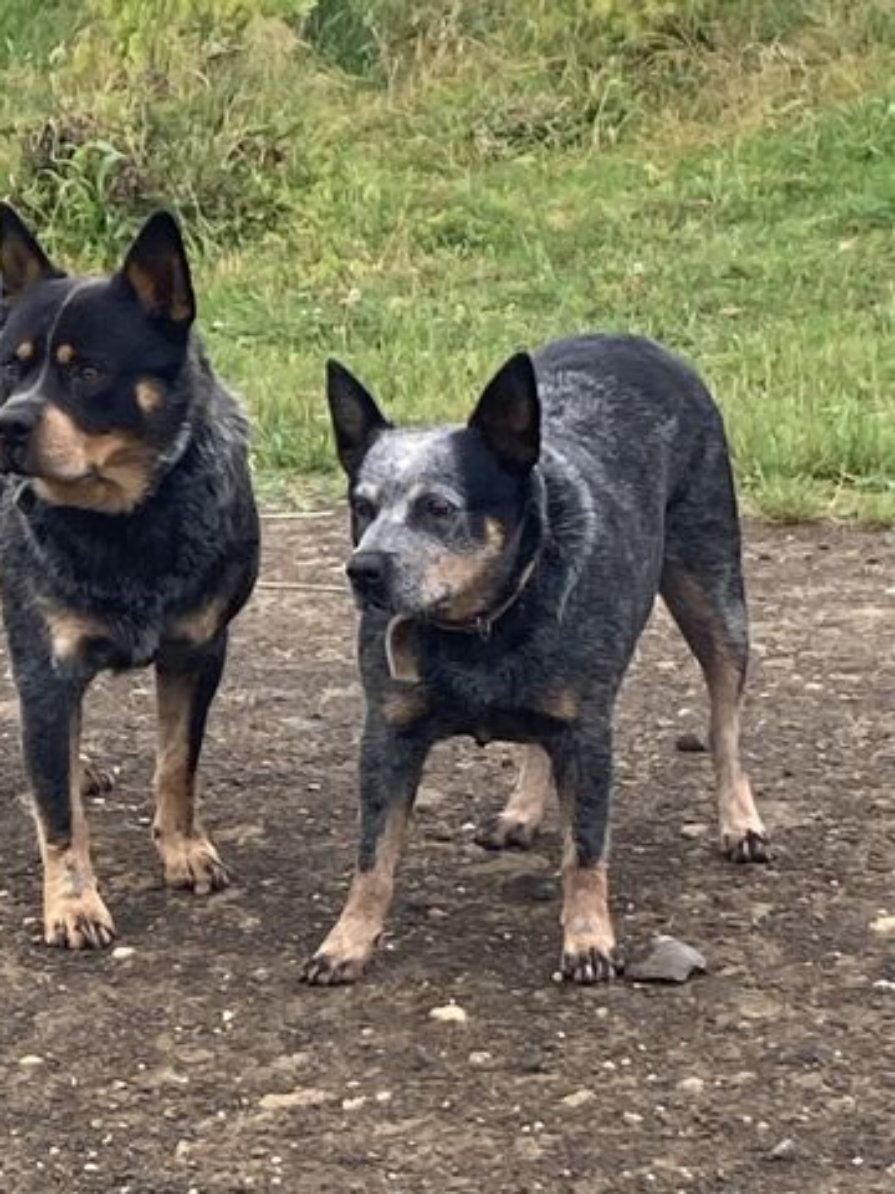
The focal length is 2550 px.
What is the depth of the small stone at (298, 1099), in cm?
453.9
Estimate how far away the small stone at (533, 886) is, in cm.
539.8
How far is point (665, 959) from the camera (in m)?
4.926
